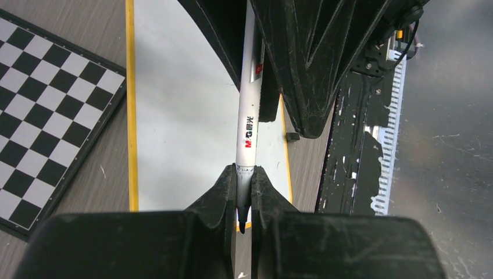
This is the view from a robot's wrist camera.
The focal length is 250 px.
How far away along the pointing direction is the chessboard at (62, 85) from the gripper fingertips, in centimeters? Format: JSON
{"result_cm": 27}
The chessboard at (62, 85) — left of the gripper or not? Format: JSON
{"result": true}
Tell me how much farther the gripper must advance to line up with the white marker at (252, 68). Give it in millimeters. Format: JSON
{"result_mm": 16}
